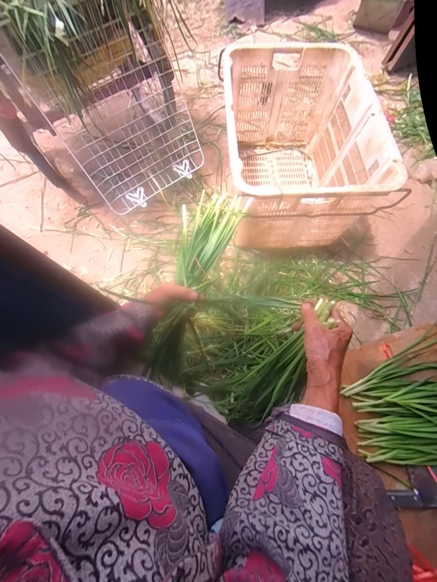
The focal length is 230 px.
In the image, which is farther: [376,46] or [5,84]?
[376,46]

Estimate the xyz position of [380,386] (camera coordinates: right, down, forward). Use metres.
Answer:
(0.370, 0.218, 0.534)

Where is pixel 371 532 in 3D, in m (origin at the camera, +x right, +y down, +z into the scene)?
(0.194, 0.306, 0.295)

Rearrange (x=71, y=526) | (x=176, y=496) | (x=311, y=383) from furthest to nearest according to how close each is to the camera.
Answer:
(x=311, y=383), (x=176, y=496), (x=71, y=526)

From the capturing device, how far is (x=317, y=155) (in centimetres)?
116.9

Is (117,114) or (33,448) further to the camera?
(117,114)

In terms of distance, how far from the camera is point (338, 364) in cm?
33.9

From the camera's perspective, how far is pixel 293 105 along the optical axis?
1107 mm

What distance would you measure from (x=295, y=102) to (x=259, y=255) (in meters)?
0.77

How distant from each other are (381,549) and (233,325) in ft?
1.86

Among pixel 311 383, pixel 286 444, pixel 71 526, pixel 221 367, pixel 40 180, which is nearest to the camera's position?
pixel 71 526

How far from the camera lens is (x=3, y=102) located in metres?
0.70

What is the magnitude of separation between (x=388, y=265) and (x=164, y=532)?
117.0 cm

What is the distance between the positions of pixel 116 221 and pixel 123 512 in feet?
3.55

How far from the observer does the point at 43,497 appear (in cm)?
14.4

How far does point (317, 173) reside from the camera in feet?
3.85

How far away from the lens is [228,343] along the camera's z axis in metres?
0.73

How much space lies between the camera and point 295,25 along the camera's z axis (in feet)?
5.54

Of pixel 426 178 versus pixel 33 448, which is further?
pixel 426 178

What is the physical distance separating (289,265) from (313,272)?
0.10 meters

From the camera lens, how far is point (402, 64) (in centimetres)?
146.4

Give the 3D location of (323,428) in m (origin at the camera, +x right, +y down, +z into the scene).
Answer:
(0.132, 0.173, 0.294)

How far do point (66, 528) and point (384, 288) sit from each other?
1.15 meters
